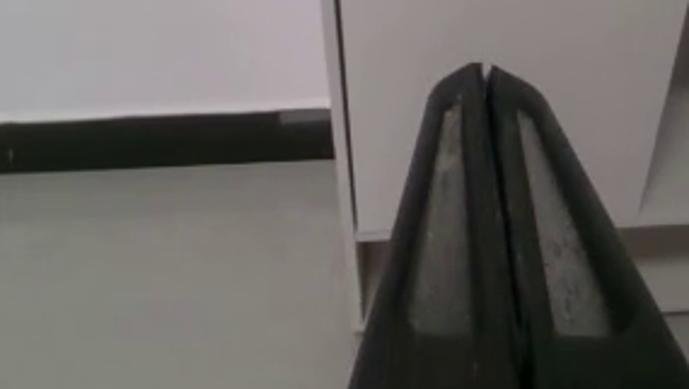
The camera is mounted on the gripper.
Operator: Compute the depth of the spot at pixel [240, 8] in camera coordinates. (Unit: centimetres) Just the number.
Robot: 80.4
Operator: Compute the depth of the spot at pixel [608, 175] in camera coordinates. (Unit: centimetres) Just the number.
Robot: 63.0
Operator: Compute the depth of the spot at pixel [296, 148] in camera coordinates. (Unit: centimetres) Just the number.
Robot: 91.1
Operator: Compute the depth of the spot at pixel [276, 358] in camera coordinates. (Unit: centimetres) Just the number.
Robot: 76.1
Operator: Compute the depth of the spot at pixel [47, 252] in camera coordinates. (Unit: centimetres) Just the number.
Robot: 86.0
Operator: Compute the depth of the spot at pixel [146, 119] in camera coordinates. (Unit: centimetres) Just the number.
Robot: 88.2
